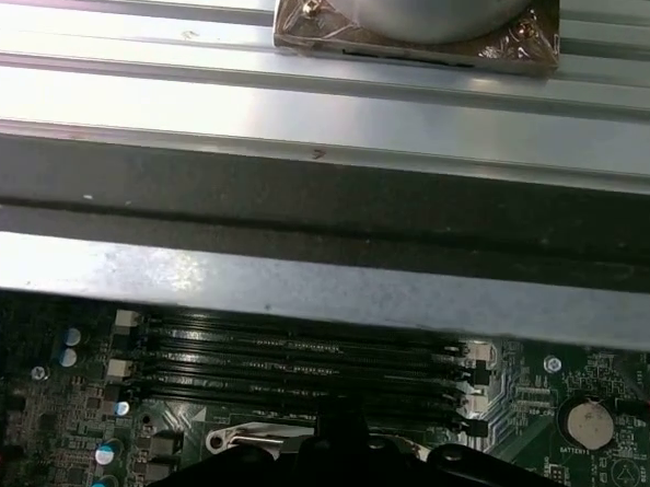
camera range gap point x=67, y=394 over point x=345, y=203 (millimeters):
135
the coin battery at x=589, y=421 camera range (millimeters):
187
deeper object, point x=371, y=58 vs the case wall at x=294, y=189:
point x=371, y=58
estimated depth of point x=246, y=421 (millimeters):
186
